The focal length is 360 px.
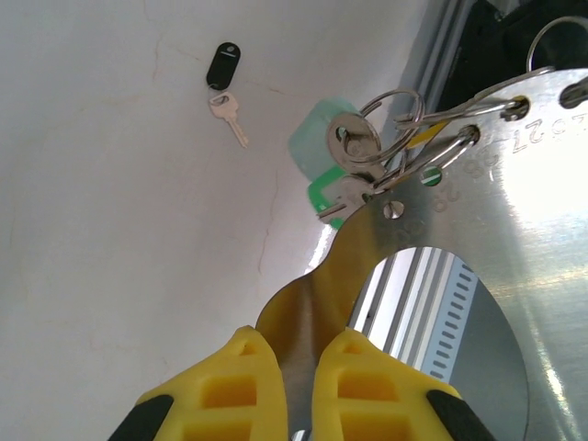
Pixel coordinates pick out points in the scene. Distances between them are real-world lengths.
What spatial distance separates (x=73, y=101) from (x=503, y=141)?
31.5 cm

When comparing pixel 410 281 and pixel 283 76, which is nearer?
pixel 283 76

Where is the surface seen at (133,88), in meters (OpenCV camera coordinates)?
(-0.137, -0.112, 0.305)

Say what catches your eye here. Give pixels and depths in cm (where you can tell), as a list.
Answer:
- table (110, 230): 29.0 cm
- black key (223, 66): 32.7 cm
- keyring (514, 239)

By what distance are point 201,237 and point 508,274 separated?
260 mm

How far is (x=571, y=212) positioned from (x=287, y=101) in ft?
0.968

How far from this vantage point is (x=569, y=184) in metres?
0.088

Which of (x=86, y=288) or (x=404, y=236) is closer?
(x=404, y=236)

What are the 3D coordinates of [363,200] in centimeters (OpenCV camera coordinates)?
(1.9, -0.5, 10.1)

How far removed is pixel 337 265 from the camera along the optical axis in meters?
0.093

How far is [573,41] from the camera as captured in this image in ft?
0.996

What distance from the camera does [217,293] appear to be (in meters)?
0.313

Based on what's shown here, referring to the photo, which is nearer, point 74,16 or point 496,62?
point 74,16

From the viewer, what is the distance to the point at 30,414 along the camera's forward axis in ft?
0.858

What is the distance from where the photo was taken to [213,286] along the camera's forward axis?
0.312 metres

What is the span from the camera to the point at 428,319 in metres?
0.381

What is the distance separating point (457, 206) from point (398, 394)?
0.051 metres

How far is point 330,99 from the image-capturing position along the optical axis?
0.366 m
